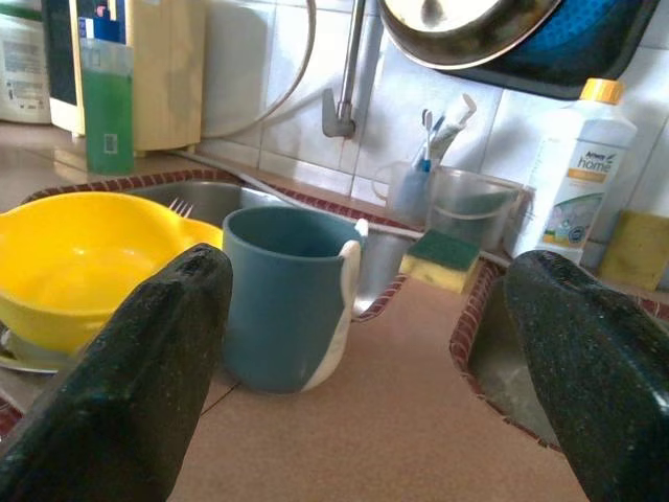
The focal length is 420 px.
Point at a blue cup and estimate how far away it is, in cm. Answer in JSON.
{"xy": [284, 296], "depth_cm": 20.9}
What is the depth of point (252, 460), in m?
0.206
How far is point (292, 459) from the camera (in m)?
0.211
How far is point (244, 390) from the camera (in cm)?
24.9
